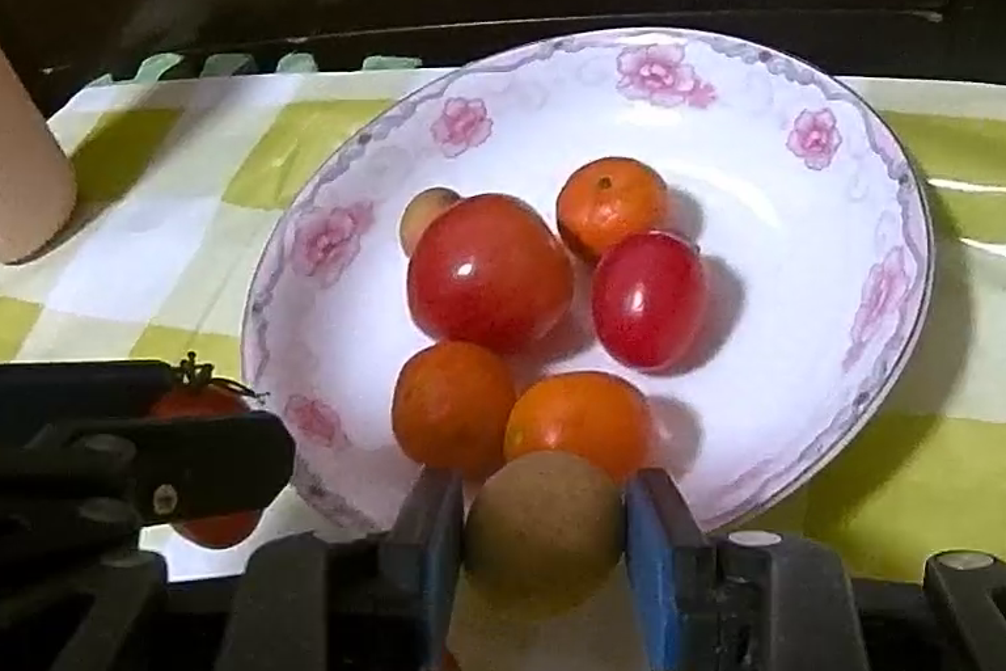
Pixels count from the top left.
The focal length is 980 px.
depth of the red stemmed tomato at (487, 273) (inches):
9.5
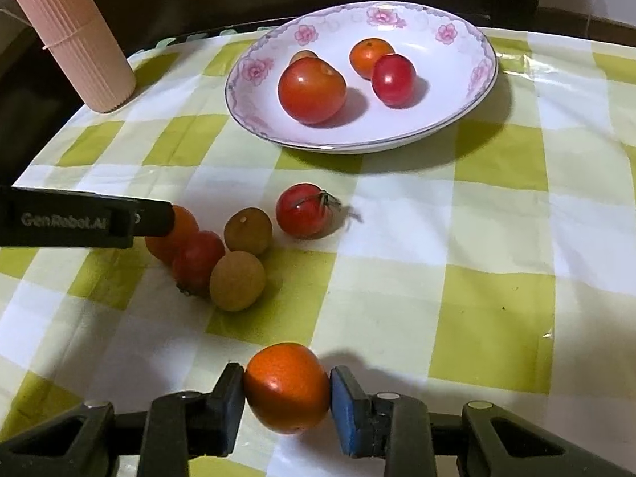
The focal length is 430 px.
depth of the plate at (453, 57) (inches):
10.0
